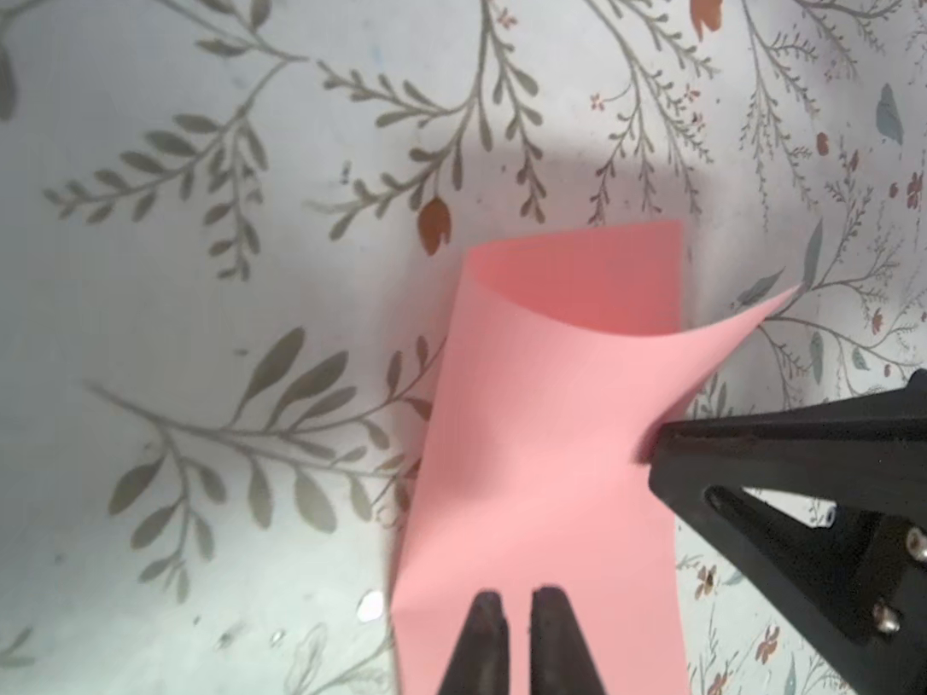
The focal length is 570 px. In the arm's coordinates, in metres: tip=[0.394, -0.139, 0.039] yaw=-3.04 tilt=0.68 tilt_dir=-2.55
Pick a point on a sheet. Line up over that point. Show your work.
Sheet: at (545, 463)
Spot straight below the gripper: (414, 518)
Error right in the picture ≈ 0.036 m
Error up in the picture ≈ 0.003 m
Picture right, in the arm's axes = (cos(yaw), sin(yaw)) = (cos(-3.04), sin(-3.04)) = (-0.995, -0.101)
Picture up, in the arm's axes = (-sin(yaw), cos(yaw)) = (0.101, -0.995)
Move = error right · picture right + error up · picture up = 0.036 · (-0.995, -0.101) + 0.003 · (0.101, -0.995) = (-0.036, -0.007) m
New position = tip + move = (0.394, -0.139) + (-0.036, -0.007) = (0.358, -0.146) m
Length of the move = √((-0.036)² + (-0.007)²) = 0.037 m
Lined up to begin with (within 0.02 m)? 0.037 ≥ 0.02, so no
